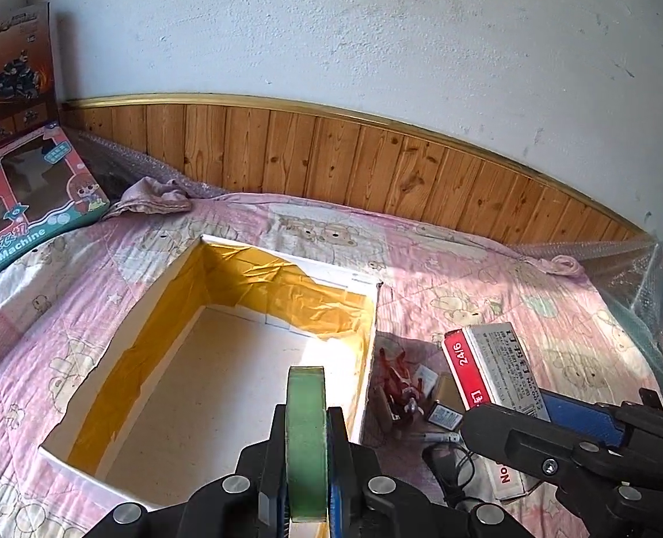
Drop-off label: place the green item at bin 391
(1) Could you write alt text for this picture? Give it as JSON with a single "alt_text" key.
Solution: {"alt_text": "A robot gripper holds a green object over an open white box lined with yellow-brown tape, with assorted items lying nearby."}
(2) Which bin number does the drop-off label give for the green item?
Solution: The label gives bin 391.
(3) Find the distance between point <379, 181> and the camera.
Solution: 76 centimetres
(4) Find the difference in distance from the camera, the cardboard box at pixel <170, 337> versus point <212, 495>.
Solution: 32 centimetres
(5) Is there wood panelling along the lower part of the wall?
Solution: Yes, there is.
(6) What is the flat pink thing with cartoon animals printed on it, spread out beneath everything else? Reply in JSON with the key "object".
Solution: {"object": "patterned fabric cover"}
